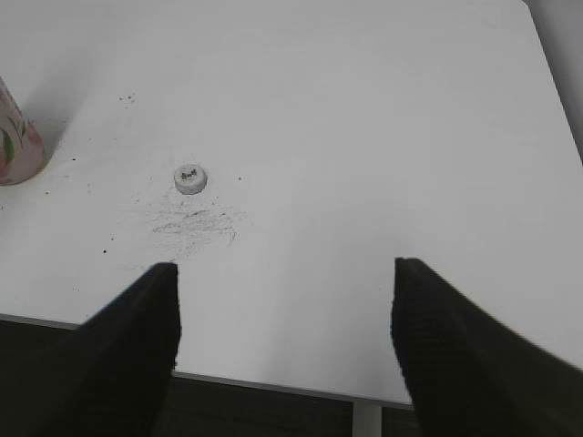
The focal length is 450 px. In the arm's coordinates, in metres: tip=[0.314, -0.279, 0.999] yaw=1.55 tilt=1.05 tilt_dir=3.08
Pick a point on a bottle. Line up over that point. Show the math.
Bottle: at (23, 154)
Spot straight below the gripper: (261, 435)
Offset right in the image: about -0.227 m
Offset up in the image: about 0.235 m
Image right, in the arm's axes = (cos(yaw), sin(yaw)) = (cos(1.55), sin(1.55)) = (0.021, 1.000)
Image up, in the arm's axes = (-sin(yaw), cos(yaw)) = (-1.000, 0.021)
Move = offset right * image right + offset up * image up = -0.227 * (0.021, 1.000) + 0.235 * (-1.000, 0.021) = (-0.240, -0.222) m
Target = tip + move = (0.314, -0.279) + (-0.240, -0.222) = (0.074, -0.501) m
Distance to move = sqrt((-0.240)^2 + (-0.222)^2) = 0.327 m
Lined up before moving (within 0.02 m)? 0.327 >= 0.02, so no
